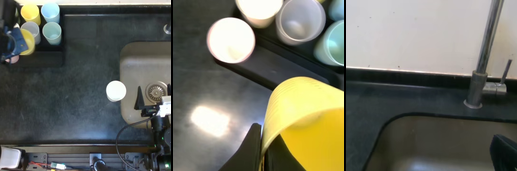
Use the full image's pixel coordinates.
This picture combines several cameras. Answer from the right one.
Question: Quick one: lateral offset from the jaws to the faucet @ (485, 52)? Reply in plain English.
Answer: 152 millimetres right to line up with the faucet @ (485, 52).

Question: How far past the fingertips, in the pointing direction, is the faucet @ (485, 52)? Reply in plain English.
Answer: I'd say 280 millimetres.

